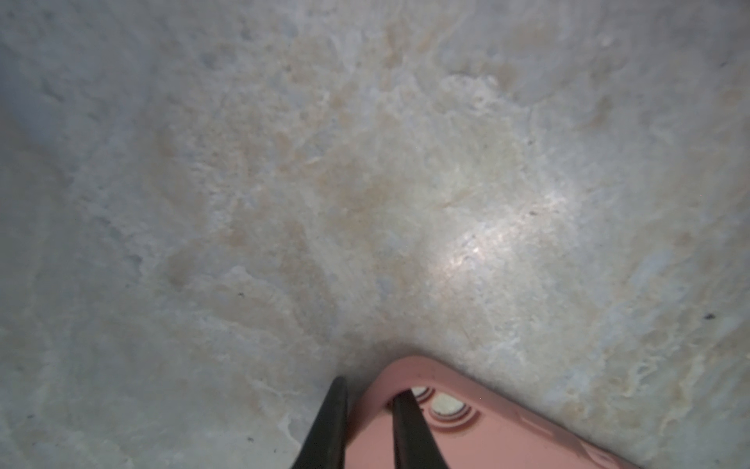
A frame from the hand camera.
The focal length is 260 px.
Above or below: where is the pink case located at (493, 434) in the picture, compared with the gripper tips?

In the picture, the pink case located at (493, 434) is below the gripper tips.

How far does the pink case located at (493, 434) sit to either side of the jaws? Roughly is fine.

Just about 2 inches to the right.

